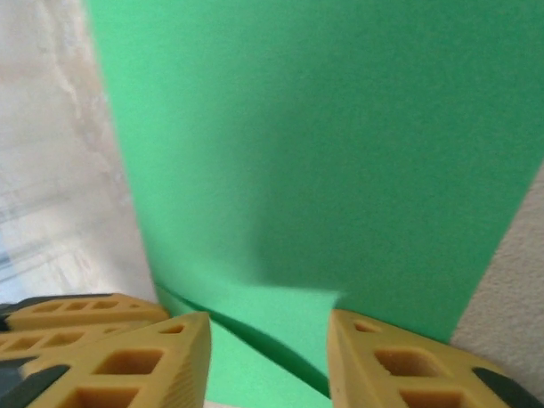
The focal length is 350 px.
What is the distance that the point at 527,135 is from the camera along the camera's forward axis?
0.052 m

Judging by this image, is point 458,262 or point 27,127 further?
point 27,127

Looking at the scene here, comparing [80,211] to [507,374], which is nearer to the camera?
[507,374]

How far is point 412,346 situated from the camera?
0.072m

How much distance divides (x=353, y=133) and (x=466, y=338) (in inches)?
1.84

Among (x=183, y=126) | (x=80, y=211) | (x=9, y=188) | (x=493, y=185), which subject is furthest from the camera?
(x=9, y=188)

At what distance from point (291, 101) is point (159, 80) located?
52mm

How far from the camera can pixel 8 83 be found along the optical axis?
0.220 meters

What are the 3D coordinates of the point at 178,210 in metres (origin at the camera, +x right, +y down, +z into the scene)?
(-0.034, 0.002, 0.127)

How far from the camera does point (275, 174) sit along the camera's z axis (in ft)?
0.293

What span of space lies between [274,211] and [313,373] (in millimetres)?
52

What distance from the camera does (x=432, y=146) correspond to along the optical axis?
6.1 cm

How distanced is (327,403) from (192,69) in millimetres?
105

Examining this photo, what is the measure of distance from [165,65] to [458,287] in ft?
0.315

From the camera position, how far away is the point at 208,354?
0.092m

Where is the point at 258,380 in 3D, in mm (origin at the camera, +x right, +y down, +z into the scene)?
(-5, 64, 127)

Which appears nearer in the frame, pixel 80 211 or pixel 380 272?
pixel 380 272

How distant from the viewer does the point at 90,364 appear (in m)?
0.065

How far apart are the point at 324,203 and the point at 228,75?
4.0cm

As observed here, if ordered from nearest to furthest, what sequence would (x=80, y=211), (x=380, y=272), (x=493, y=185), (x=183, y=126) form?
(x=493, y=185) < (x=380, y=272) < (x=183, y=126) < (x=80, y=211)

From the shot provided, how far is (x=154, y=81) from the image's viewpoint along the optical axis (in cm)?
11.0

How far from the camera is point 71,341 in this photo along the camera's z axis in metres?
0.116

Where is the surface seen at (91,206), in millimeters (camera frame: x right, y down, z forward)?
(-101, 1, 193)
